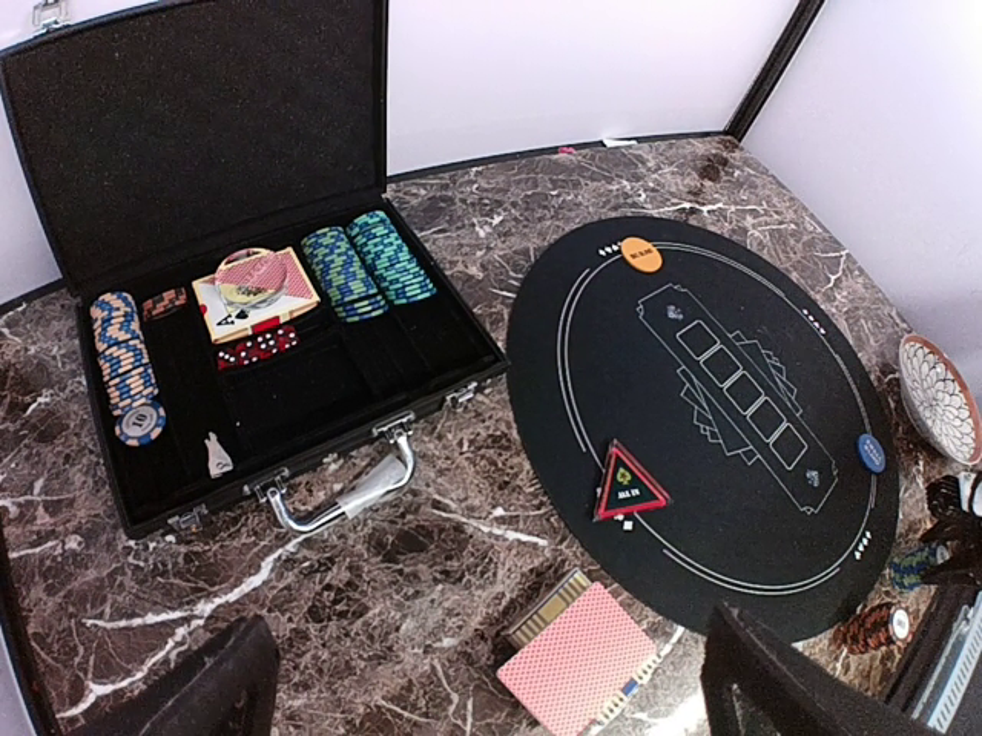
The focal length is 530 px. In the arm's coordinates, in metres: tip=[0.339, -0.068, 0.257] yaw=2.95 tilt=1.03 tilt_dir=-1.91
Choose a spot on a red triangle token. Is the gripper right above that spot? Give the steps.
Red triangle token: pixel (629, 491)
Going straight down, the gripper lands at: (399, 673)
Error right in the image ≈ 0.170 m
Error up in the image ≈ 0.133 m
Image right, in the arm's axes = (cos(yaw), sin(yaw)) = (cos(2.95), sin(2.95)) = (-0.982, 0.190)
Image up, in the arm's axes = (-sin(yaw), cos(yaw)) = (-0.190, -0.982)
Move = error right × image right + error up × image up = 0.170 × (-0.982, 0.190) + 0.133 × (-0.190, -0.982) = (-0.192, -0.098) m
New position = tip + move = (0.339, -0.068) + (-0.192, -0.098) = (0.147, -0.166) m
Length of the move = √((-0.192)² + (-0.098)²) = 0.216 m
Lined up (within 0.02 m)? 0.216 ≥ 0.02, so no
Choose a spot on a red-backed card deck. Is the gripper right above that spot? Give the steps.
Red-backed card deck: pixel (580, 666)
Going straight down, the gripper lands at: (399, 673)
Error right in the image ≈ 0.107 m
Error up in the image ≈ 0.003 m
Image right, in the arm's axes = (cos(yaw), sin(yaw)) = (cos(2.95), sin(2.95)) = (-0.982, 0.190)
Image up, in the arm's axes = (-sin(yaw), cos(yaw)) = (-0.190, -0.982)
Move = error right × image right + error up × image up = 0.107 × (-0.982, 0.190) + 0.003 × (-0.190, -0.982) = (-0.106, 0.017) m
New position = tip + move = (0.339, -0.068) + (-0.106, 0.017) = (0.233, -0.051) m
Length of the move = √((-0.106)² + 0.017²) = 0.107 m
Lined up (within 0.02 m)? 0.107 ≥ 0.02, so no
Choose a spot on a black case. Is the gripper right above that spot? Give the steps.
Black case: pixel (189, 131)
Going straight down, the gripper lands at: (399, 673)
Error right in the image ≈ -0.196 m
Error up in the image ≈ 0.327 m
Image right, in the arm's axes = (cos(yaw), sin(yaw)) = (cos(2.95), sin(2.95)) = (-0.982, 0.190)
Image up, in the arm's axes = (-sin(yaw), cos(yaw)) = (-0.190, -0.982)
Move = error right × image right + error up × image up = -0.196 × (-0.982, 0.190) + 0.327 × (-0.190, -0.982) = (0.130, -0.358) m
New position = tip + move = (0.339, -0.068) + (0.130, -0.358) = (0.469, -0.426) m
Length of the move = √(0.130² + (-0.358)²) = 0.381 m
Lined up (within 0.02 m)? 0.381 ≥ 0.02, so no
